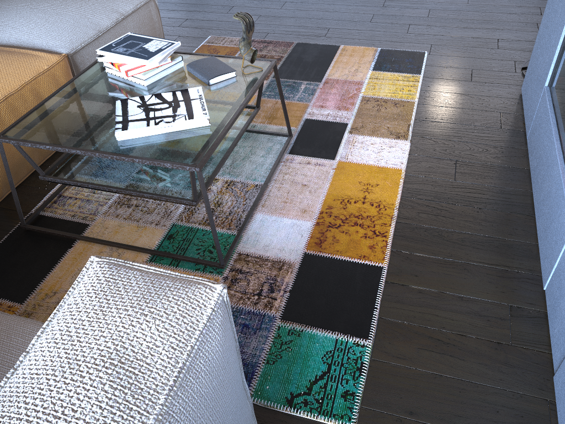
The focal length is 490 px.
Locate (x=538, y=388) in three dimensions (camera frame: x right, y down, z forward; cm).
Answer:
(69, 47, 132)

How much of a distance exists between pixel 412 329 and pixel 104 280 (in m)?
0.98

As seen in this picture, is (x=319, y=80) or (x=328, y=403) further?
(x=319, y=80)

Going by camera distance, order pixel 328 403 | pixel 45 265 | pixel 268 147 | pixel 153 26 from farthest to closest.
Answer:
pixel 153 26 → pixel 268 147 → pixel 45 265 → pixel 328 403

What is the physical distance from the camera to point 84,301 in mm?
780

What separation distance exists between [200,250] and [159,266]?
0.15 metres

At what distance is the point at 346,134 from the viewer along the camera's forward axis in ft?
7.46

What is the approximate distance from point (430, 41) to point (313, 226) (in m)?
1.83

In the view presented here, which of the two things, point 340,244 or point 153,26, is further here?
point 153,26

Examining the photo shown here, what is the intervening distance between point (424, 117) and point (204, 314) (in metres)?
1.91

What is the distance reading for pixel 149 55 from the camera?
1.85 metres

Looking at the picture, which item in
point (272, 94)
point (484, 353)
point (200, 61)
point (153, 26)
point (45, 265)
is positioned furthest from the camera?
point (153, 26)

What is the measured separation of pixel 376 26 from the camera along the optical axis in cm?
326

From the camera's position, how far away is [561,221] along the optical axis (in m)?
1.48

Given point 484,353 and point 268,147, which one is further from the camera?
point 268,147

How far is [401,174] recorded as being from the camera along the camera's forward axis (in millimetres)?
2030

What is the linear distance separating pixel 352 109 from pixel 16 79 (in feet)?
4.99

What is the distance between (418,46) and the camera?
9.78 ft

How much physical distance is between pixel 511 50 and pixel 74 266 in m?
2.64

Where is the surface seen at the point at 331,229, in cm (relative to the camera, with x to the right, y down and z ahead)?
(18, 5, 180)

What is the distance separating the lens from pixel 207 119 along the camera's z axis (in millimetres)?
1623

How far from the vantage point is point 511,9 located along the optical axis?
335 cm

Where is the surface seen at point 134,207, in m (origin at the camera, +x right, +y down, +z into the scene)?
(-0.59, -0.03, 1.96)
